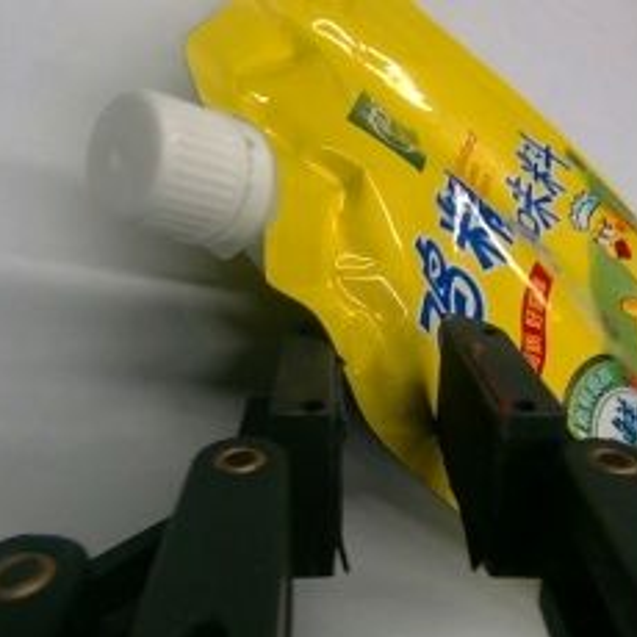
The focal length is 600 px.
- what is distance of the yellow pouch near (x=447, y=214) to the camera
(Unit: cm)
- The depth is 11.2 cm.
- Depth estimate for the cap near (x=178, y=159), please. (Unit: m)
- Roughly 0.079 m from the viewpoint.
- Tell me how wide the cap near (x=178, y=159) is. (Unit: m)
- Approximately 0.018 m.
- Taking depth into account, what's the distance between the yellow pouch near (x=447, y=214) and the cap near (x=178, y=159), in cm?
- Best guess: 5.3 cm.
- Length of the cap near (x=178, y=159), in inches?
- Around 1.1 in long.
